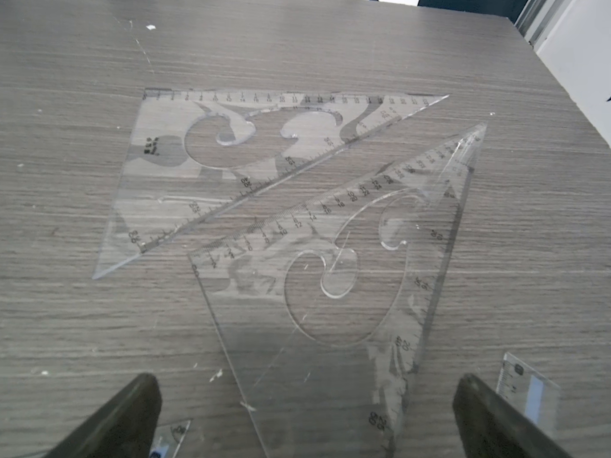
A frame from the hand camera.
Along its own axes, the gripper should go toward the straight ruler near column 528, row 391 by 9.6 centimeters to the right and 4.0 centimeters down.
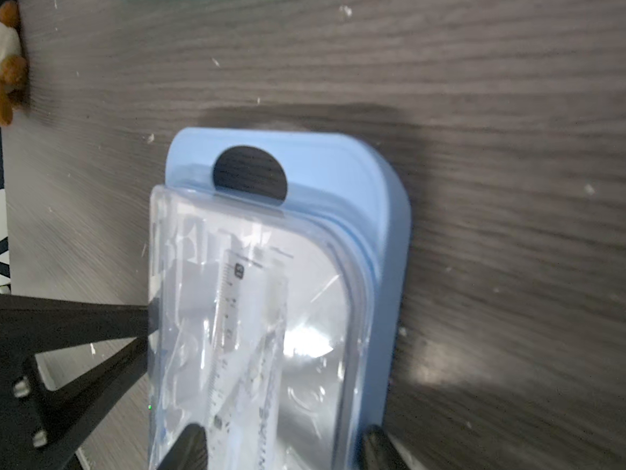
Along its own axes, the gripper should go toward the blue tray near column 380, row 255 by 2.0 centimeters to the right and 4.6 centimeters up.
